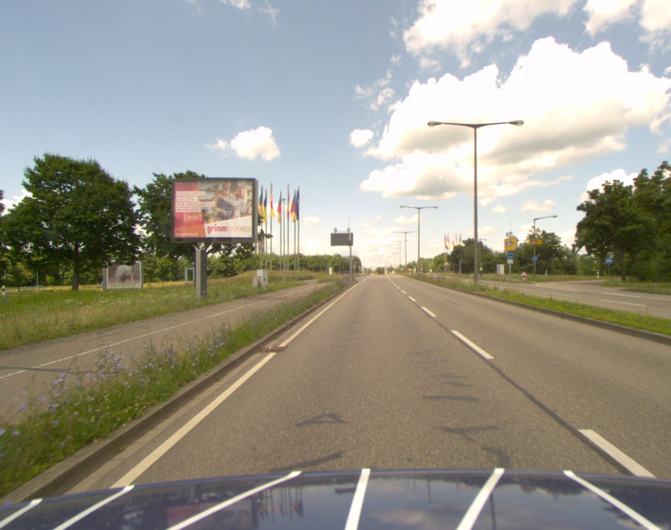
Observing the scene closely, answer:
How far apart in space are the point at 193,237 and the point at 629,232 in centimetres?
4234

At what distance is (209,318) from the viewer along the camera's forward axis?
12.9 metres

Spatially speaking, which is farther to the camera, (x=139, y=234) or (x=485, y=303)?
(x=139, y=234)

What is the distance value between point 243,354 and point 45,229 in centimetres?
3792

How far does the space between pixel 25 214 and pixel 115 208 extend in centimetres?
669

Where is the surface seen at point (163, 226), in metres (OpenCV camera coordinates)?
(-16.11, -3.60, 39.15)

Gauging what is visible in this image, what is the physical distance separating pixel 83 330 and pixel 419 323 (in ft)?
27.8

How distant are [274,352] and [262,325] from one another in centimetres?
127

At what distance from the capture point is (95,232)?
3952cm

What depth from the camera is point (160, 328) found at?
10.8 m

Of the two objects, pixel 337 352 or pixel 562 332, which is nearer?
pixel 337 352

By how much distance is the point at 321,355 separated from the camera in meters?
7.71

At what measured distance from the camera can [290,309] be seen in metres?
12.3

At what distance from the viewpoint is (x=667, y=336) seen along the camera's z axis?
696cm

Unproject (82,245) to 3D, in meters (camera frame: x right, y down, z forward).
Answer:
(-25.30, -1.92, 42.16)

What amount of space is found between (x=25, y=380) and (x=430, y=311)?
11277 millimetres

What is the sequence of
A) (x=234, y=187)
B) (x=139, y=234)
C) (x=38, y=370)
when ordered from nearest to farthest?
(x=38, y=370)
(x=234, y=187)
(x=139, y=234)

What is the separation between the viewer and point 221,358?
21.6ft

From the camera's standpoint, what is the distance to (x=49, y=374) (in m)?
6.39

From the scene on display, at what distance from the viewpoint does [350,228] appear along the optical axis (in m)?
46.1

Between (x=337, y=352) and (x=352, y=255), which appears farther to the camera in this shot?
(x=352, y=255)

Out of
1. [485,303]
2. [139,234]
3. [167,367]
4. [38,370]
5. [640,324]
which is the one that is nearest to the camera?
[167,367]

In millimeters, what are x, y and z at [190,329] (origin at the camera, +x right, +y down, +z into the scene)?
(-3745, 1703, 10690)
